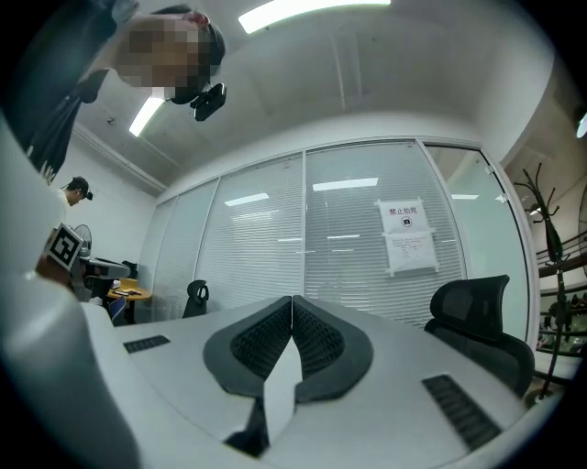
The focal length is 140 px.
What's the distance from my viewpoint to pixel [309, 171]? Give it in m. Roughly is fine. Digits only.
1.15
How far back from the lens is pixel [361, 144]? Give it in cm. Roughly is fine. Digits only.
108
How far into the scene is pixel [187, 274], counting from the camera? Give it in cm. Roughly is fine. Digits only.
122
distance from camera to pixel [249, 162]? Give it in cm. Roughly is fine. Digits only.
148
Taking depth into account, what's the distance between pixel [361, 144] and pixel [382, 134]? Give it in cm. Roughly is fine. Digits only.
26
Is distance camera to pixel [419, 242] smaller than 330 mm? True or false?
False
